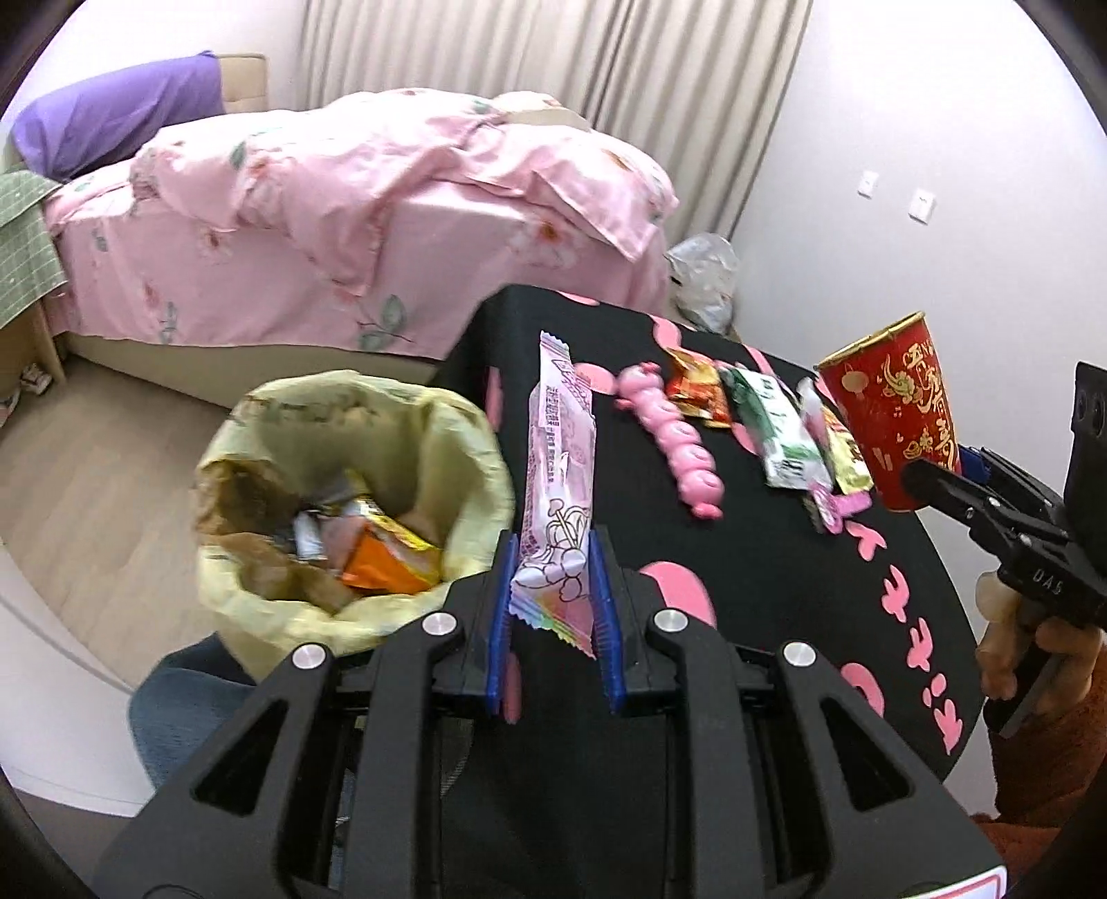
From the camera's view, the space between the cup and the pink caterpillar toy lies on which side of the cup, right or left? Answer in JSON.
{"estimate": "left"}
Suppose the image were accidentally flipped top-to-bottom. On which side of centre would the cup then be, left or right? Answer in JSON.
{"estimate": "right"}
If someone denied that the pink caterpillar toy is nearer the camera than the colourful snack wrapper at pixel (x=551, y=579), would they be right or wrong? Answer in JSON.
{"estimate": "right"}
Would an on-camera flash light the pink caterpillar toy less strongly than the colourful snack wrapper? Answer in JSON.
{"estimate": "yes"}
